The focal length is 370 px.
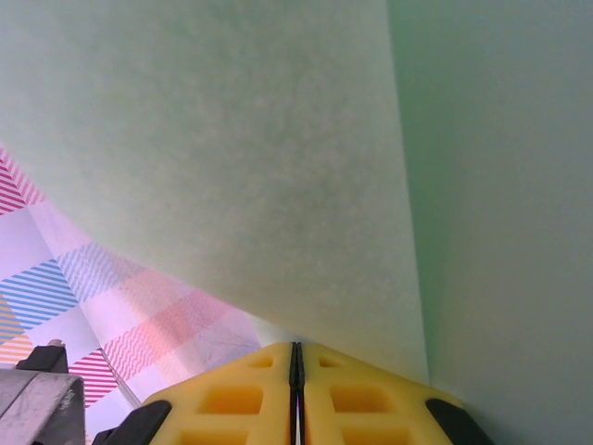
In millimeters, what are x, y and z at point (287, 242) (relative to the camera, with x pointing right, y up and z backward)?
(-1, -4, -78)

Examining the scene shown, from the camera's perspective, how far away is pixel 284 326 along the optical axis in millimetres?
90

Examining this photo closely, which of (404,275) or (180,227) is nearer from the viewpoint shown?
(404,275)

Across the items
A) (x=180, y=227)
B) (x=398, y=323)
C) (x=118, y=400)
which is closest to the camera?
(x=398, y=323)

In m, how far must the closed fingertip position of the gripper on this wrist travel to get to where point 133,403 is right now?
0.595

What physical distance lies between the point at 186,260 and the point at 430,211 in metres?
0.066

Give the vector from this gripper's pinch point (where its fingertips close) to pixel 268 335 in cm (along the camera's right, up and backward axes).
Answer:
(-0.8, 0.5, -0.7)

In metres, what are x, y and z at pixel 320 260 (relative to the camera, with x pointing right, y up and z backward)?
(0.006, -0.007, -0.074)

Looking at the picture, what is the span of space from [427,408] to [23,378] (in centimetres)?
9.4

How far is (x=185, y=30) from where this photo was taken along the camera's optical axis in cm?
6.8

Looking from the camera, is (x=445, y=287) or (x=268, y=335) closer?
(x=445, y=287)

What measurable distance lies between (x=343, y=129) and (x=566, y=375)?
47mm

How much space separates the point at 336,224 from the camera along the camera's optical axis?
68mm

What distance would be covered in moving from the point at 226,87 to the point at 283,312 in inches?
2.04

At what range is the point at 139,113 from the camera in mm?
82

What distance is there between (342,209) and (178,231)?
0.154 feet

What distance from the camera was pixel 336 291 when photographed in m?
0.075

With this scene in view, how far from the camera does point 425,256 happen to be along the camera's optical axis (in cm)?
5.8

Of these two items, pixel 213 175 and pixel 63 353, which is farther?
pixel 63 353

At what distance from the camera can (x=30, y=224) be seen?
529mm

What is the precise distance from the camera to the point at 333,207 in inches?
2.64

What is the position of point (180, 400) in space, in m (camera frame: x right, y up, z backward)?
(-0.020, -0.031, -0.063)

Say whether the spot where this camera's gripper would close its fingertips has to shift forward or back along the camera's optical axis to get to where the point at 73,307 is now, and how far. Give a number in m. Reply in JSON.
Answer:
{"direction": "forward", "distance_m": 0.487}

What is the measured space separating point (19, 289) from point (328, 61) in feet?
2.101

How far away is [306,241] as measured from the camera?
0.074m

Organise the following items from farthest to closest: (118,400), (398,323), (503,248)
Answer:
(118,400), (398,323), (503,248)

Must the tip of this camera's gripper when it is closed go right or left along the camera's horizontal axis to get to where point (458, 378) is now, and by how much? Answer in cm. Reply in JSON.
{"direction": "right", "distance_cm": 2.8}
